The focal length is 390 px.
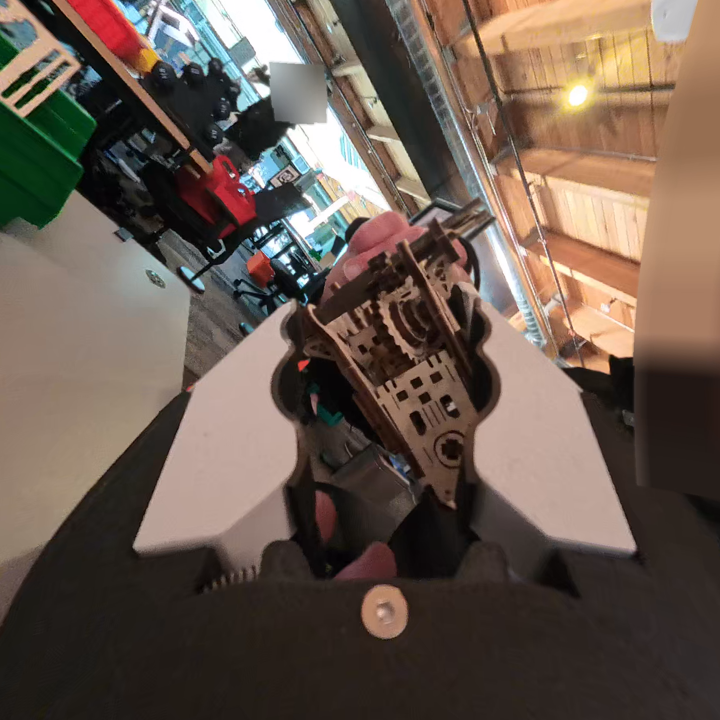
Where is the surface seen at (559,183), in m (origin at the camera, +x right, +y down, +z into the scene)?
(1.973, -1.734, 3.558)

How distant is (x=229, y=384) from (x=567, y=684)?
8.1cm

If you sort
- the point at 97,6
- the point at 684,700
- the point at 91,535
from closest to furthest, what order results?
1. the point at 684,700
2. the point at 91,535
3. the point at 97,6

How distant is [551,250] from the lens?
4.692 m

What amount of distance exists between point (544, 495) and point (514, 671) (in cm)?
2.9

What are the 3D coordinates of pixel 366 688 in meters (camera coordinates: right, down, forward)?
(0.001, 0.036, 0.045)

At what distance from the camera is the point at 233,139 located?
250.2 cm

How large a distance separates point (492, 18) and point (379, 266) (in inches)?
179.79

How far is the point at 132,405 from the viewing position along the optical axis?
37.9 cm

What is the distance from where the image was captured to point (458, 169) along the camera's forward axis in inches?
167.42

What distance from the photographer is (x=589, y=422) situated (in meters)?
0.079

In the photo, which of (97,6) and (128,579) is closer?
(128,579)

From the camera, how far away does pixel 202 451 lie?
0.079 m

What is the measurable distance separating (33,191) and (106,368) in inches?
6.78

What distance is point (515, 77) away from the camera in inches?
139.54

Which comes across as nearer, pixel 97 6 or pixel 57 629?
pixel 57 629

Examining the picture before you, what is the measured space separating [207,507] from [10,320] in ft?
1.184

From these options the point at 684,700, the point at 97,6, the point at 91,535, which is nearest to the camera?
the point at 684,700

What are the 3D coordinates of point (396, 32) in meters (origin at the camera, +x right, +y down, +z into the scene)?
(0.370, -3.141, 3.531)

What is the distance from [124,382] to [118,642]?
0.390m

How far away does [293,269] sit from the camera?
4630 millimetres

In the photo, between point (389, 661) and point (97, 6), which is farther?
point (97, 6)

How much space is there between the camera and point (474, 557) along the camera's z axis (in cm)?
5.9
